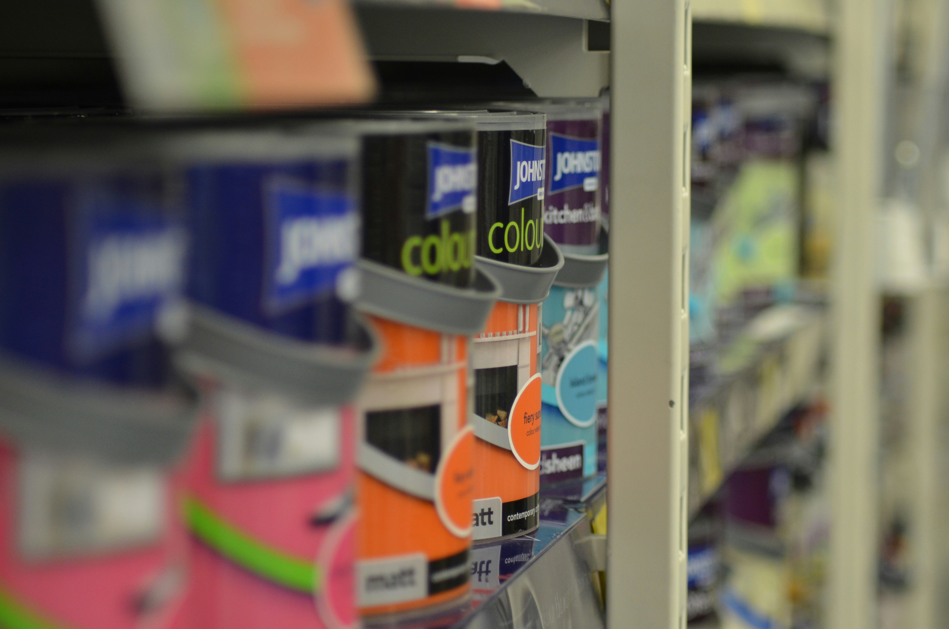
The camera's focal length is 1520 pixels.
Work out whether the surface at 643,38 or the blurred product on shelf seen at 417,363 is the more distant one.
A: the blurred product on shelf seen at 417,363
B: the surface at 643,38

B

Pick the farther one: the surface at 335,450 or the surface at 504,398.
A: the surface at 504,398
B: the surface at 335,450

A

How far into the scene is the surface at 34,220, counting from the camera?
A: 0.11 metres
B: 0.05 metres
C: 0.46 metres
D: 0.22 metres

C

